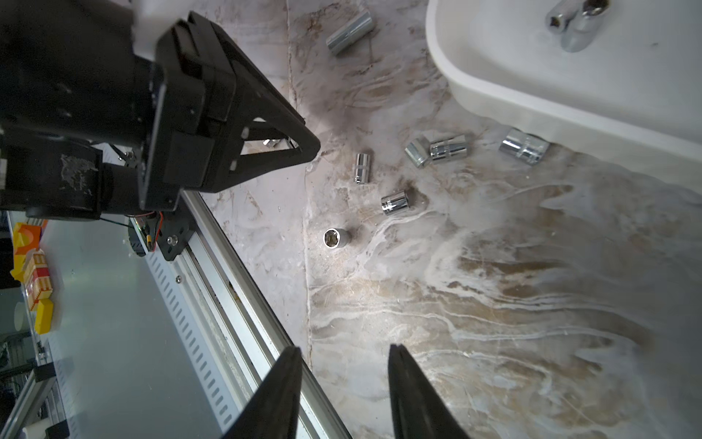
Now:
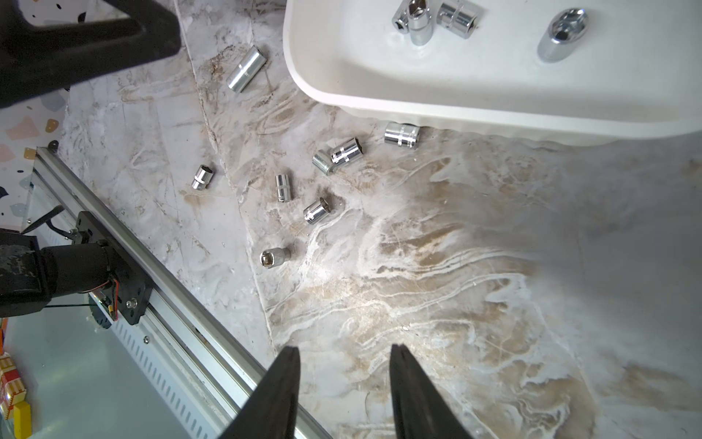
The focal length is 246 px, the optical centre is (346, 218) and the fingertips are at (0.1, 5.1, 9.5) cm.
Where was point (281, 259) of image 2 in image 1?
[344, 242]
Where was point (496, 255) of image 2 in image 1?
[603, 309]
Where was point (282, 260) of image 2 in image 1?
[344, 243]
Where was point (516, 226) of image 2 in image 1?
[639, 284]
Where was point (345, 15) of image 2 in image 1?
out of view
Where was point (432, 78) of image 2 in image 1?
[577, 91]
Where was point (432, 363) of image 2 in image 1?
[489, 400]
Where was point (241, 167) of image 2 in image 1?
[317, 134]
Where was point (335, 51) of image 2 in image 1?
[464, 34]
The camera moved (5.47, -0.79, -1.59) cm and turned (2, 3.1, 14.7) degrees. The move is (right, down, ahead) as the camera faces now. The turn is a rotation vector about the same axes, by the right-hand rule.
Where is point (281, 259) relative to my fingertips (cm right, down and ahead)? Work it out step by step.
In image 1: (344, 242)
Lens distortion: small
Corrected for the turn = (344, 242) rotated by (-2, -3.1, -14.7) degrees = (338, 252)
Disparity in x = 338 - 281 = 57 px
Pixels from centre = 338 - 346 = -8 px
Depth = (focal length × move right - pixels from centre × move ahead) / disparity = (246 × 5.47 - (-8) × (-1.59)) / 57 = (1345.62 - 12.72) / 57 = 1332.9 / 57 = 23.4 cm
Right of the camera ≈ -6.1 cm
Down from the camera ≈ 3.6 cm
Offset = (right, down, depth) - fingertips = (-6.1, 3.6, 23.4) - (0.1, 5.1, 9.5) = (-6.2, -1.5, 13.9) cm
Between the fingers? no
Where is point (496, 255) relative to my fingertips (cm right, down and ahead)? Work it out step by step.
In image 1: (603, 309)
Lens distortion: small
Corrected for the turn = (603, 309) rotated by (-2, -3.1, -14.7) degrees = (593, 250)
Disparity in x = 593 - 496 = 97 px
Pixels from centre = 593 - 346 = 247 px
Depth = (focal length × move right - pixels from centre × move ahead) / disparity = (246 × 5.47 - 247 × (-1.59)) / 97 = (1345.62 - (-392.73)) / 97 = 1738.35 / 97 = 17.9 cm
Right of the camera ≈ 10.9 cm
Down from the camera ≈ 2.5 cm
Offset = (right, down, depth) - fingertips = (10.9, 2.5, 17.9) - (0.1, 5.1, 9.5) = (10.8, -2.6, 8.4) cm
Between the fingers? no
